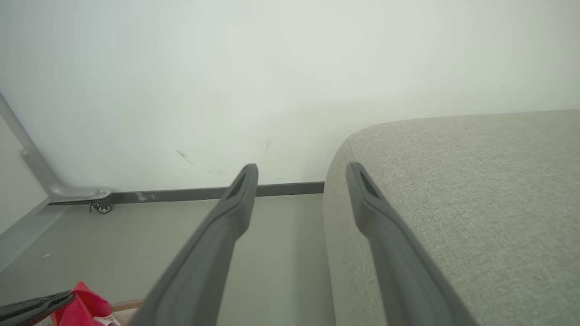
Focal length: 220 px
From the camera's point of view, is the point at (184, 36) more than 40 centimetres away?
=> yes
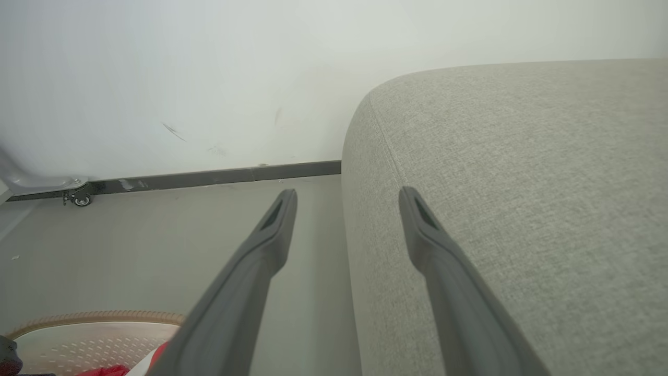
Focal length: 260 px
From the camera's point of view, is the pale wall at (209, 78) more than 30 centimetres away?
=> yes
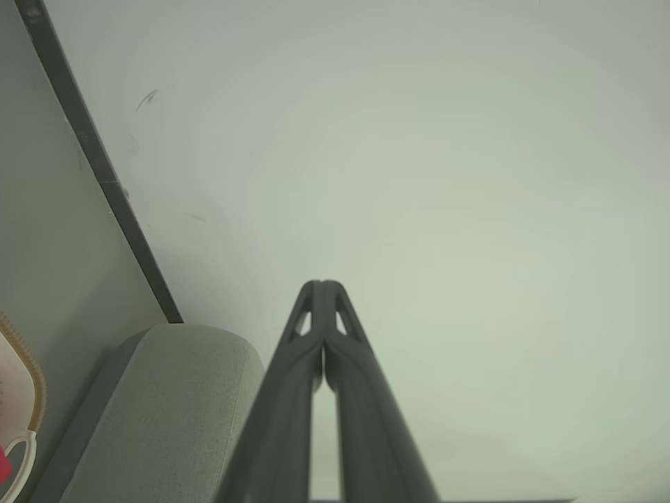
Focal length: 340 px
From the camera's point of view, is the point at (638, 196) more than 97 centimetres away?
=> no
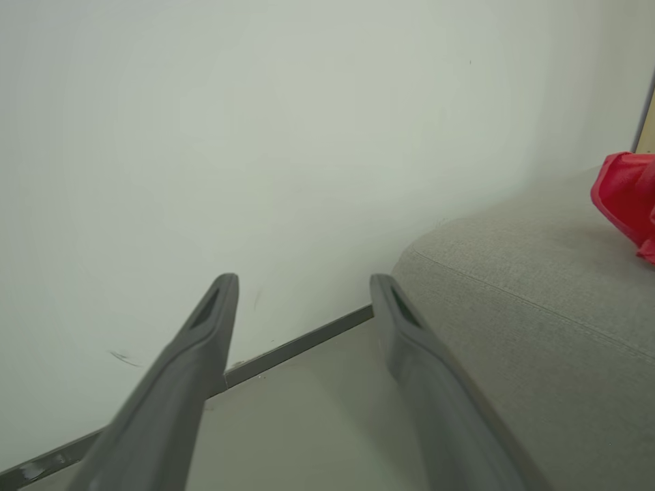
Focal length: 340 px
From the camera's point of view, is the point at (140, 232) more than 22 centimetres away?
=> yes
